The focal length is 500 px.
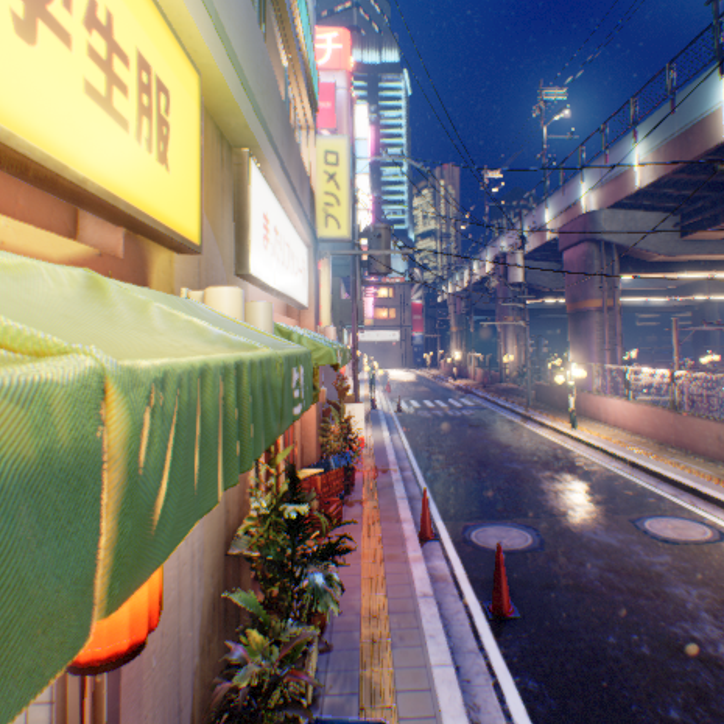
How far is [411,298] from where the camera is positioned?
232ft

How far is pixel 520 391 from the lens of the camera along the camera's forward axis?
3007 cm

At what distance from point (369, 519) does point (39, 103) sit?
8.74 metres

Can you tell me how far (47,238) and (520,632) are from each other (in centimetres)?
634

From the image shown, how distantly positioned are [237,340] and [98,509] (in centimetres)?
136

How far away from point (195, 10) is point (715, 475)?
13.5 metres

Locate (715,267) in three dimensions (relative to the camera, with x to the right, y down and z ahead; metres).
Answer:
(17.53, -4.76, 23.49)

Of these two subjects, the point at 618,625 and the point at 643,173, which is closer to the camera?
the point at 618,625

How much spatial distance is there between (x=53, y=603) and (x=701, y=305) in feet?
238

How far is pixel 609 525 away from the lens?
30.7 feet

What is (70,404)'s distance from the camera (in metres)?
0.60

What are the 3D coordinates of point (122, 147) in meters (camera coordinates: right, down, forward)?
(-1.21, -1.09, 2.48)

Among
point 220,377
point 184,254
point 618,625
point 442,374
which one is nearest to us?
point 220,377

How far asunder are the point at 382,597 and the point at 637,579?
3716mm

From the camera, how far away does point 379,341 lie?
231 ft

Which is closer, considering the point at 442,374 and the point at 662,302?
the point at 442,374

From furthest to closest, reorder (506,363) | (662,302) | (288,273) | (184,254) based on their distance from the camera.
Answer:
(662,302) → (506,363) → (288,273) → (184,254)

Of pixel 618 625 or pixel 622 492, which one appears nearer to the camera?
pixel 618 625

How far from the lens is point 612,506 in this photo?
1034 cm

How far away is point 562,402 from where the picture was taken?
74.4 feet

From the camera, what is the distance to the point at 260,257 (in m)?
5.80

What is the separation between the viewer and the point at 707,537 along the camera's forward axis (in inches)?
338

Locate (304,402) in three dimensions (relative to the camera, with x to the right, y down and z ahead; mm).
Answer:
(-317, 211, 2849)
